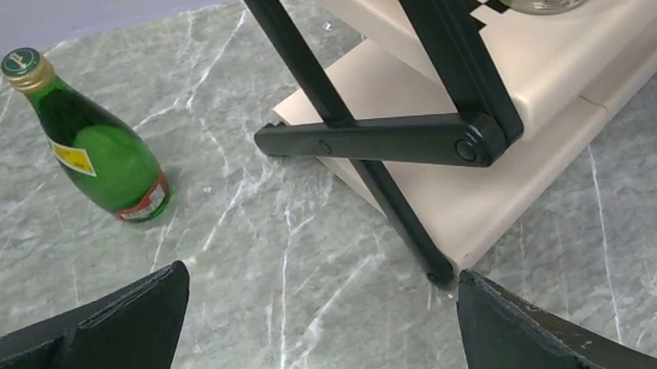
Prompt: If I drag the bottom tier straight toward the green bottle at (99, 153), which way does it move in the image, left or right?
Response: left

Prompt: Would a robot be mistaken if it reported that the bottom tier appears left of the green bottle at (99, 153) in the camera image?
Response: yes

